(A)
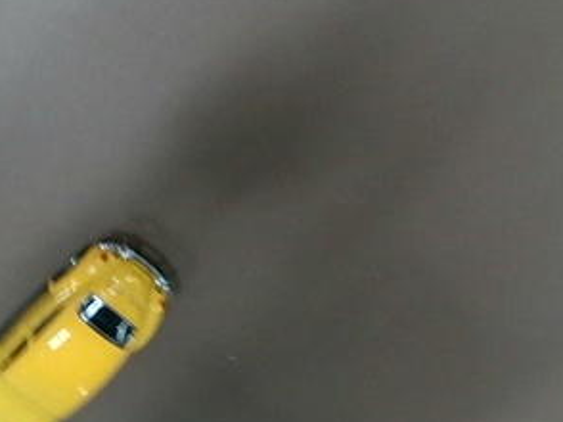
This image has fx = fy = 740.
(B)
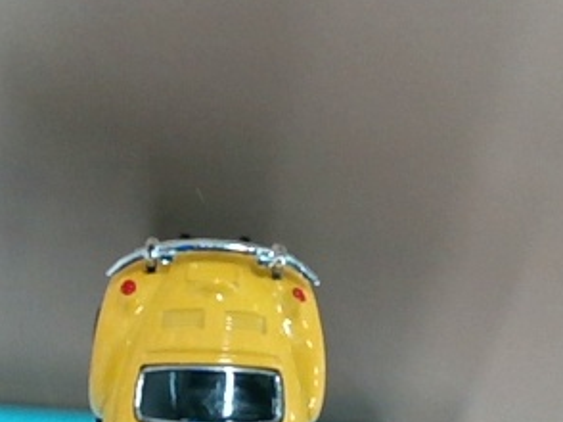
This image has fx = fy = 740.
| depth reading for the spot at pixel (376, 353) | 37.5 cm |
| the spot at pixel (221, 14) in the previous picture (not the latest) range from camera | 29.2 cm |
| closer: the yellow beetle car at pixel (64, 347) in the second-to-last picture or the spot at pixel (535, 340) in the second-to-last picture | the yellow beetle car at pixel (64, 347) in the second-to-last picture |
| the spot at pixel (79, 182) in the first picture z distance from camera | 30.8 cm |
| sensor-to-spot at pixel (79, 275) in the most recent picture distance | 31.0 cm |
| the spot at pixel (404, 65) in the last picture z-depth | 33.1 cm |
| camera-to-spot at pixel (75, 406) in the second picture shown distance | 32.8 cm |
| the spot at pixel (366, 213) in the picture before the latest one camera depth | 32.9 cm |
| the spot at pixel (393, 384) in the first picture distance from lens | 36.2 cm |
